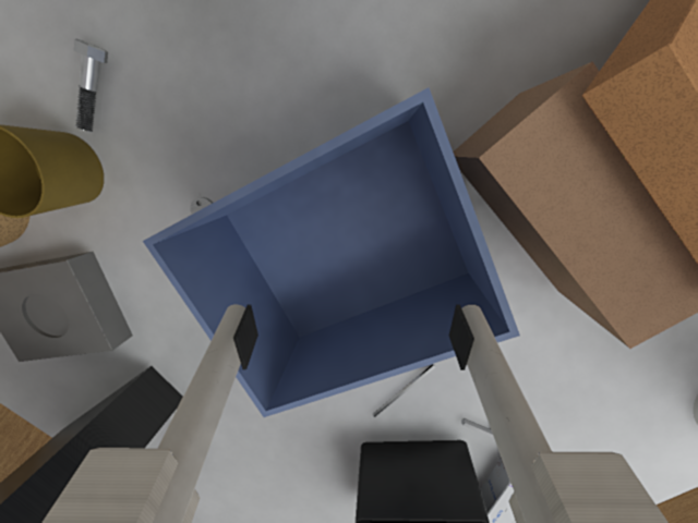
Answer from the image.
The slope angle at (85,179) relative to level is 87 degrees.
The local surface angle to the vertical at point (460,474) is 0 degrees.
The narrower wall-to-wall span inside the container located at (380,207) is 11.6 cm.
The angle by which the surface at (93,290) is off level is 90 degrees.
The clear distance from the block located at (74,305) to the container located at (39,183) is 3.9 cm.
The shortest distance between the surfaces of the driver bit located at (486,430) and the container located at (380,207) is 12.9 cm.
